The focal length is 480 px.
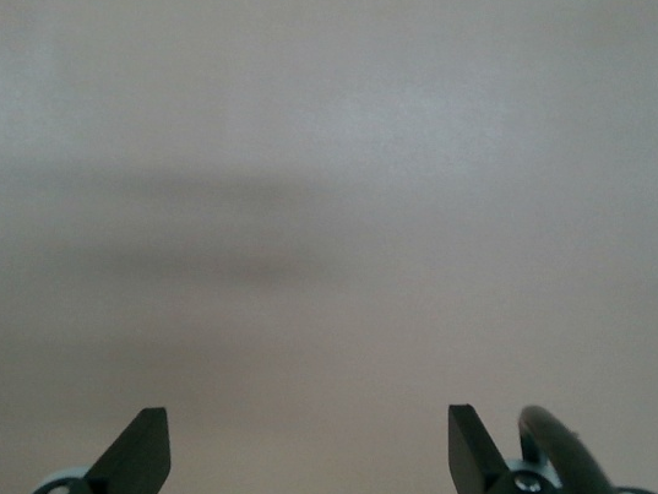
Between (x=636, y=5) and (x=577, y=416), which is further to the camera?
(x=577, y=416)

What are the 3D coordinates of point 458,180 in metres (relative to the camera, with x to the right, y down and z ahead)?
(0.162, -0.082, 0.584)

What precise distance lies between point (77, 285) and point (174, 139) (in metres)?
0.224

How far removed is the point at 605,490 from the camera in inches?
3.64

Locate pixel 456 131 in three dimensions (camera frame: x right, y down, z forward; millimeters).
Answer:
(156, -141, 573)

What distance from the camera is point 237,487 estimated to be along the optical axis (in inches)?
25.91

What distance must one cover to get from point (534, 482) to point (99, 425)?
2.190ft

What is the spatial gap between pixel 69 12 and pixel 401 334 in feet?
1.823

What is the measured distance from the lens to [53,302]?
61.0 cm

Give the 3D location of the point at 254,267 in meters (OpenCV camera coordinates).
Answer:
(-0.094, 0.026, 0.603)

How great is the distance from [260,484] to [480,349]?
354 mm

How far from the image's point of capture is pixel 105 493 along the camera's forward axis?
11.5 cm

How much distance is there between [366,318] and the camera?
2.022 feet

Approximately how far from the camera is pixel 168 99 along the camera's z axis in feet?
1.855

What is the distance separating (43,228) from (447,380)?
21.76 inches

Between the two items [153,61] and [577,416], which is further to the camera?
[577,416]

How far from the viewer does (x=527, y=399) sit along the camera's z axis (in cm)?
63.9

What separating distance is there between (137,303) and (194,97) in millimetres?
268

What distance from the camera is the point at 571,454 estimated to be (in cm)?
10.4

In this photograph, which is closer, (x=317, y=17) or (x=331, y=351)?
(x=317, y=17)

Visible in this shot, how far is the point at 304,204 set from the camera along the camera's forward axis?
58.9 cm
